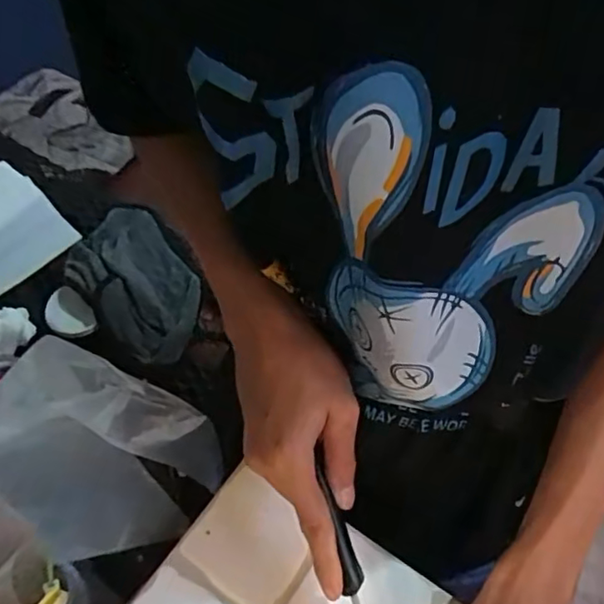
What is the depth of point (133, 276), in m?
0.709
